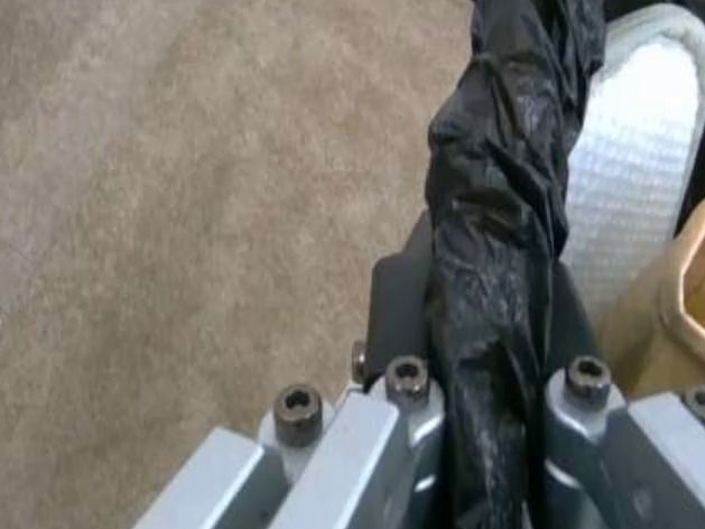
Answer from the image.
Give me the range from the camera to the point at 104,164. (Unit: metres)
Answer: Roughly 0.528 metres from the viewpoint.
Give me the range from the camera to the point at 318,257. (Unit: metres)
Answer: Roughly 0.594 metres from the viewpoint.
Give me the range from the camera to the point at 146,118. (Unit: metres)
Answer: Roughly 0.564 metres from the viewpoint.
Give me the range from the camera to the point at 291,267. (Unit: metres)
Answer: Roughly 0.574 metres from the viewpoint.
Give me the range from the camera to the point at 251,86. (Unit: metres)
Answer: Roughly 0.641 metres from the viewpoint.
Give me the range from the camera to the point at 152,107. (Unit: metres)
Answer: Roughly 0.573 metres from the viewpoint.
